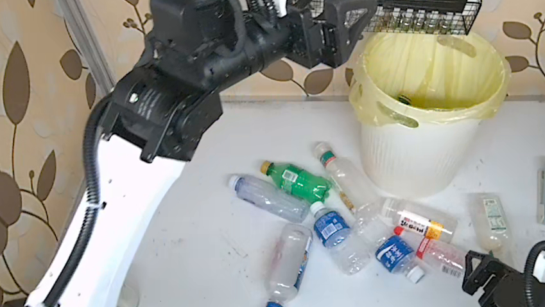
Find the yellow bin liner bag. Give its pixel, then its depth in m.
(411, 79), 1.060 m
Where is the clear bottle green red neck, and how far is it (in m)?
(346, 181), 1.026 m
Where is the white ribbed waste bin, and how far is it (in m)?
(417, 162), 0.929 m
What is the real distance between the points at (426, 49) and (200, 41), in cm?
69.4
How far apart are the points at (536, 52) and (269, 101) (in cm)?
66.7
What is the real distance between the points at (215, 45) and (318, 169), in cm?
67.9
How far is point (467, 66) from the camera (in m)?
0.972
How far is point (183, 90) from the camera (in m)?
0.413
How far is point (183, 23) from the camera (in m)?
0.380
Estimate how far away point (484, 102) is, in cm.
81.0
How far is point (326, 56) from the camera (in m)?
0.489
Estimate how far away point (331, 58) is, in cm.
48.1
